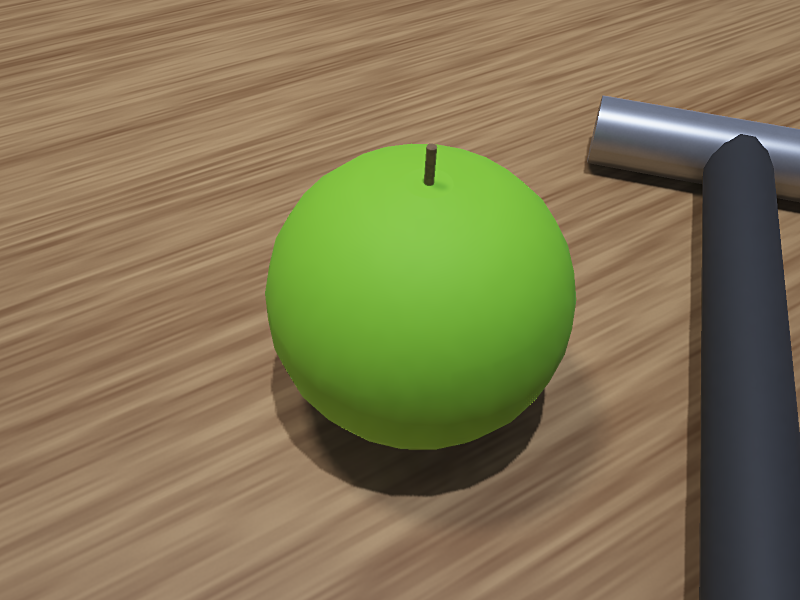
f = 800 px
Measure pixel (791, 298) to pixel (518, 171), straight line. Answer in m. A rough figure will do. 0.11 meters.
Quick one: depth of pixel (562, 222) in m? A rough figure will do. 0.30 meters.
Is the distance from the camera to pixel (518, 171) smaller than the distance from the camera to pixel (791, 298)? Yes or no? No.
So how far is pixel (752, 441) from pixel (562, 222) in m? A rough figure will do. 0.12 meters.
